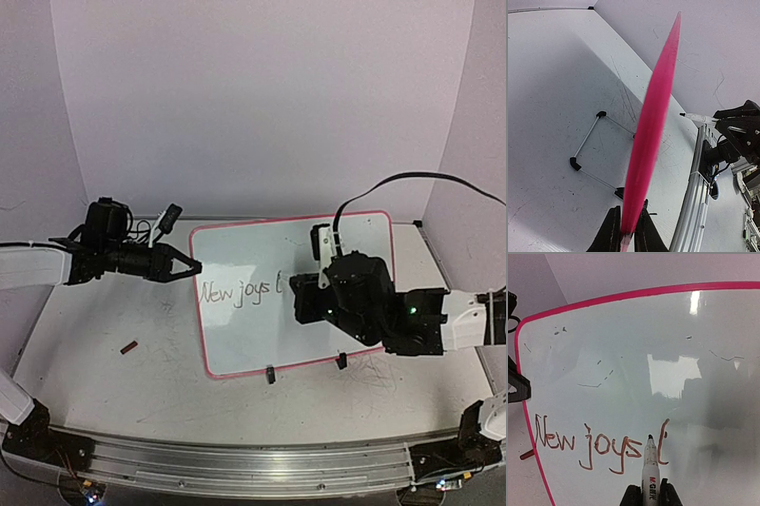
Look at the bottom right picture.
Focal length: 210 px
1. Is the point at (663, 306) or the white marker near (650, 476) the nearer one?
the white marker near (650, 476)
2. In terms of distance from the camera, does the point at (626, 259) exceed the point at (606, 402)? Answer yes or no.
yes
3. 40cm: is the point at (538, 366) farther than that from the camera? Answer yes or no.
no
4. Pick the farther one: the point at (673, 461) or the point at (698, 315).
the point at (673, 461)
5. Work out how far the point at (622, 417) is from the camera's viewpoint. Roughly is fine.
18cm
